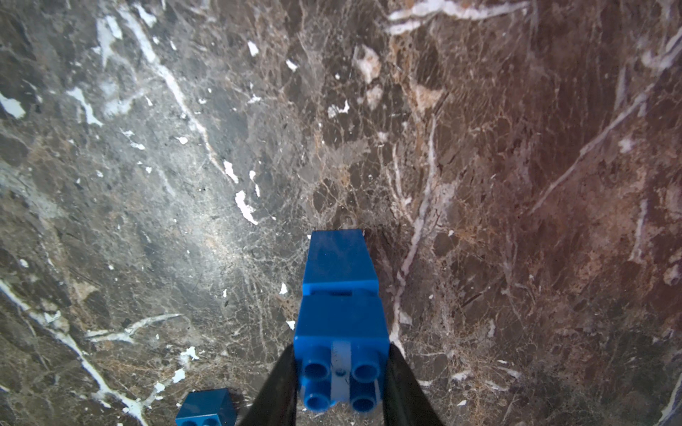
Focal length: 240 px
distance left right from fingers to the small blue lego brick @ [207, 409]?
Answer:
left 4 in
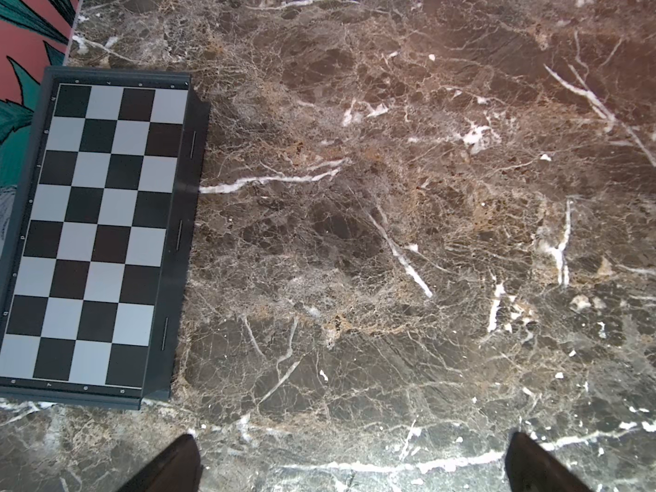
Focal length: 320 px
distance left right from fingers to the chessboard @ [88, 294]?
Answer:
left 8 in
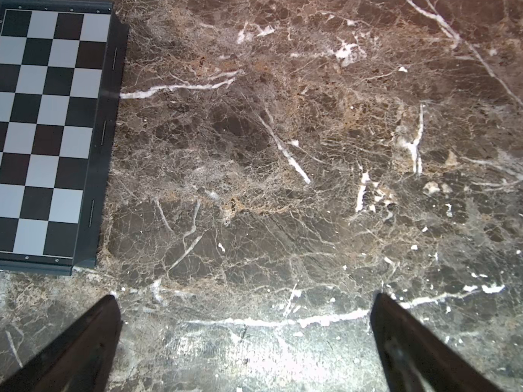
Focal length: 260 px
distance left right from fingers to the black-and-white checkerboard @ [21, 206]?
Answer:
left 8 in
